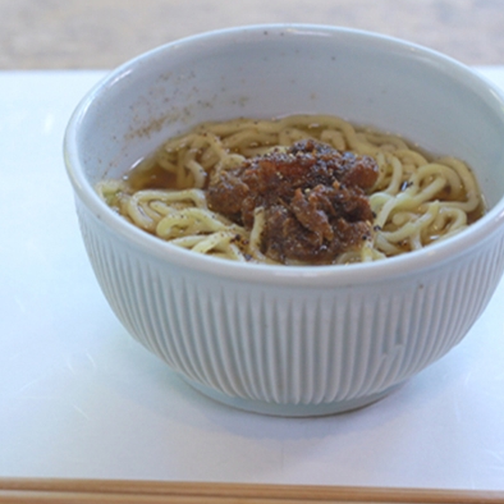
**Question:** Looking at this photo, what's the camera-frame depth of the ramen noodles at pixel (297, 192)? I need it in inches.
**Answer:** It's about 15.2 inches away.

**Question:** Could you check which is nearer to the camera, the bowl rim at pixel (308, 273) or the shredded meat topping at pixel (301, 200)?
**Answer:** The nearer one is the bowl rim.

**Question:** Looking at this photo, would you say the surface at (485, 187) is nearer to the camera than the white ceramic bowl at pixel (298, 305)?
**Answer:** Nope

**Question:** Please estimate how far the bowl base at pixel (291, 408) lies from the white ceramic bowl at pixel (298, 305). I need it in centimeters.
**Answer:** Approximately 5.2 centimeters.

